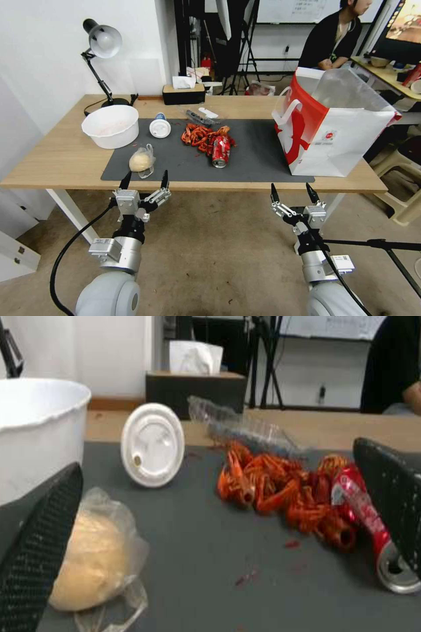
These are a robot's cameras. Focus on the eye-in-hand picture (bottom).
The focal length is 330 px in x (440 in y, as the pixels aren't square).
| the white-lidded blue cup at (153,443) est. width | 9.0 cm |
